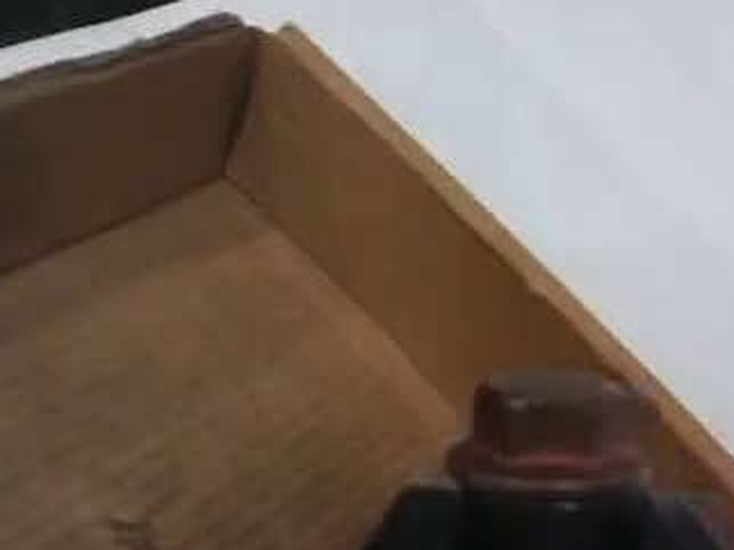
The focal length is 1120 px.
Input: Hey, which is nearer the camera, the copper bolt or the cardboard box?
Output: It's the copper bolt.
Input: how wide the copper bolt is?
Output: That'd be about 1.9 cm.
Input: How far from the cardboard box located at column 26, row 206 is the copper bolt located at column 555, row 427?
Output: Looks like 13.3 cm.
